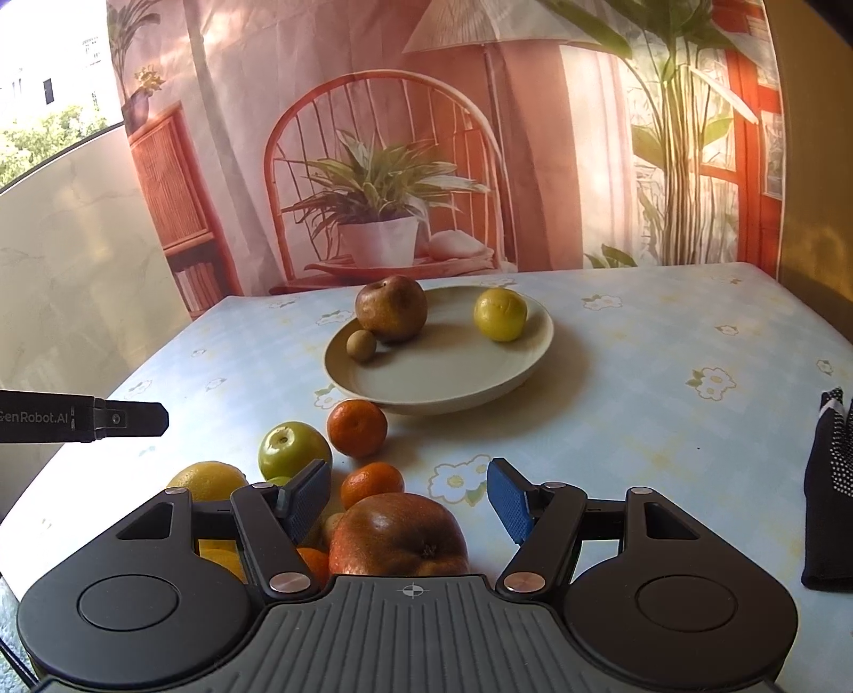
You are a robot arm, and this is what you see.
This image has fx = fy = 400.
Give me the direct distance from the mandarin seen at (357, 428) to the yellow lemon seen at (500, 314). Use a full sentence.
The mandarin and the yellow lemon sit about 15 cm from each other.
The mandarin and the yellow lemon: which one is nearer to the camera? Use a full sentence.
Of the mandarin and the yellow lemon, the camera is closer to the mandarin.
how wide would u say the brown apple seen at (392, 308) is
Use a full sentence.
The true width of the brown apple seen at (392, 308) is 7 cm.
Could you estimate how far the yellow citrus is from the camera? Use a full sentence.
From the lens, the yellow citrus is about 20 cm away.
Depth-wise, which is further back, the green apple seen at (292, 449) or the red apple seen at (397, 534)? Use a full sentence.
In this photo, of the green apple seen at (292, 449) and the red apple seen at (397, 534), the more distant one is the green apple.
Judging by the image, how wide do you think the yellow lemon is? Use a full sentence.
To grasp the yellow lemon, the gripper must open about 5 cm.
